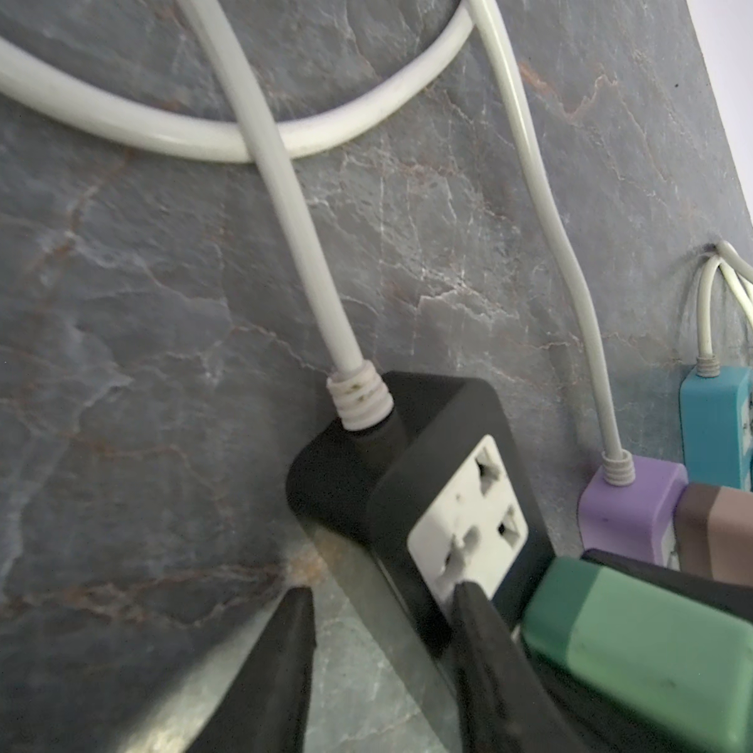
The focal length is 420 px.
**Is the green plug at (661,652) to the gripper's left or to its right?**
Right

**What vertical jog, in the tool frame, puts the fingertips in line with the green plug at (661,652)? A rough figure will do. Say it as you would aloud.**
Down six millimetres

